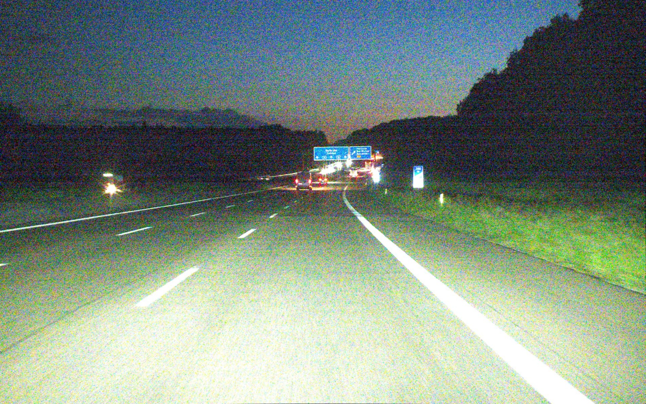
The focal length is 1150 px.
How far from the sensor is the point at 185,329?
1218 cm

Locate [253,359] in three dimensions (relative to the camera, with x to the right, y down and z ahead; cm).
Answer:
(-60, 143, 1030)

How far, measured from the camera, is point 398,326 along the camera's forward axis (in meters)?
12.7

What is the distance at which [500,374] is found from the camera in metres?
9.52

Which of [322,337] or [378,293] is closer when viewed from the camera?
[322,337]

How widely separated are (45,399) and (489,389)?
10.8 ft

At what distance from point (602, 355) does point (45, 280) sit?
988 centimetres

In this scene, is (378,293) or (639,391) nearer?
(639,391)

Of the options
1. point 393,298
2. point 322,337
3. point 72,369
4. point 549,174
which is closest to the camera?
point 72,369

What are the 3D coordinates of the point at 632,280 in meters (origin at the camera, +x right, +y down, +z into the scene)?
(4.97, 1.32, 18.41)

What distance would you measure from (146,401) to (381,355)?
9.55 ft

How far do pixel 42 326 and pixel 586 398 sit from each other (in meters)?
6.24

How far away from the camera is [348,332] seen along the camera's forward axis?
12.2 m

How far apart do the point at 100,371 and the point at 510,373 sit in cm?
341

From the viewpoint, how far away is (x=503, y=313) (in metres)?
14.0

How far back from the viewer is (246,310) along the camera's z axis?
14138 mm

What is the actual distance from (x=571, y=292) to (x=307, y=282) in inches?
162

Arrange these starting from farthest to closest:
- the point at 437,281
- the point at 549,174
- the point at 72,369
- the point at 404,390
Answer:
the point at 549,174 > the point at 437,281 > the point at 72,369 > the point at 404,390

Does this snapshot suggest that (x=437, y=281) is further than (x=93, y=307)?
Yes

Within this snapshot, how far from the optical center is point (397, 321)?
13489 millimetres

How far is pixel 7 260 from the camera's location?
22168mm

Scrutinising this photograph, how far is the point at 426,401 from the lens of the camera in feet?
27.3

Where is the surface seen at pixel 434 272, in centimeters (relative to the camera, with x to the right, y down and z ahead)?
(200, 131, 2029)
